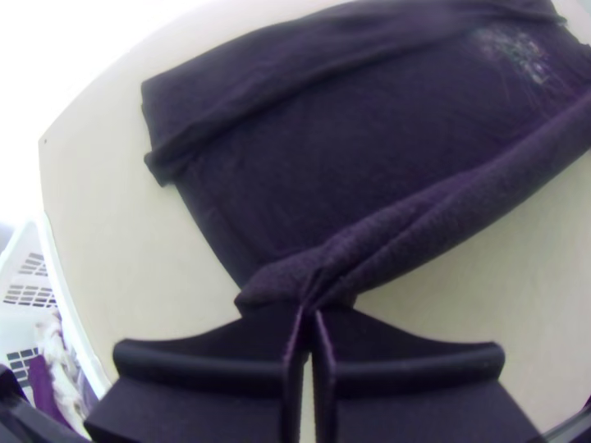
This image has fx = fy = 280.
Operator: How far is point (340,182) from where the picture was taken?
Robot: approx. 230 millimeters
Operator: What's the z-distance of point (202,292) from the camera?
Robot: approx. 229 millimeters
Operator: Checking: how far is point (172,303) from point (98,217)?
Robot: approx. 136 millimeters
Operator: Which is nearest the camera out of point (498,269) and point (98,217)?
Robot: point (498,269)
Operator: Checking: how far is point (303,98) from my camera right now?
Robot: approx. 245 millimeters
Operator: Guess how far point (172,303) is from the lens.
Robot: approx. 230 millimeters
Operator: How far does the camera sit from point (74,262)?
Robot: approx. 253 millimeters
